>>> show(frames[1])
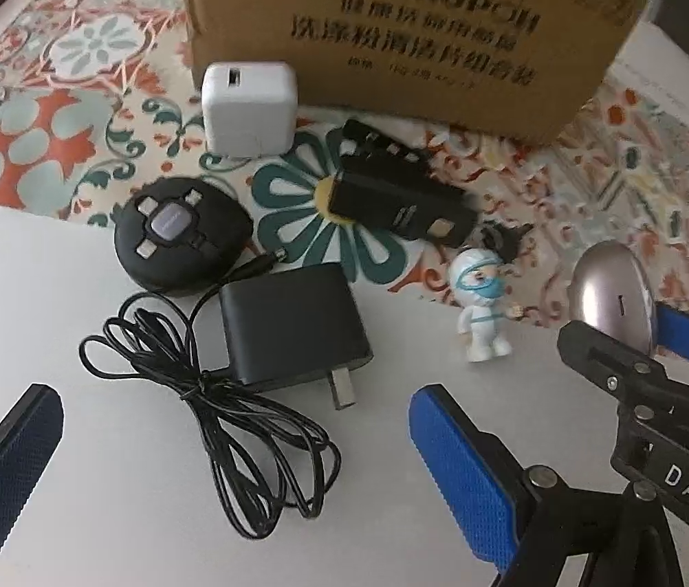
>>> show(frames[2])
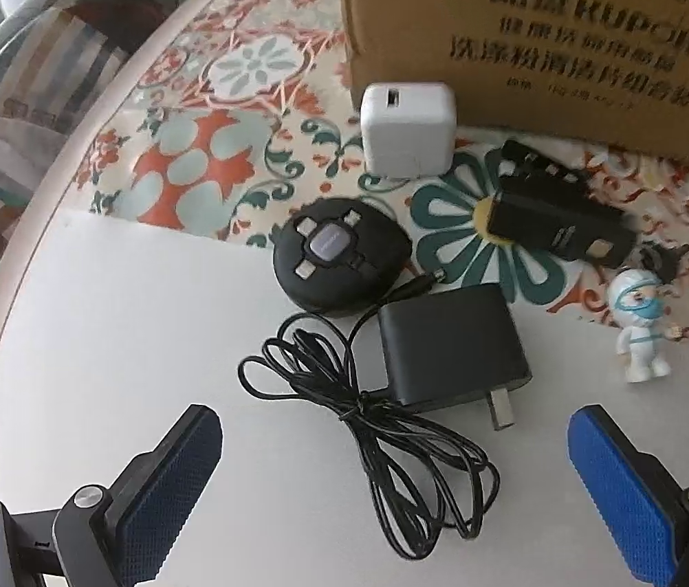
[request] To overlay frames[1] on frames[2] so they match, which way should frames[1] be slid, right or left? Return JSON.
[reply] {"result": "right"}
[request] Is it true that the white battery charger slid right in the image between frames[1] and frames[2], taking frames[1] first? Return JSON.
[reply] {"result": "yes"}
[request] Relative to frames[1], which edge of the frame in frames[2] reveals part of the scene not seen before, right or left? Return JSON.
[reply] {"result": "left"}
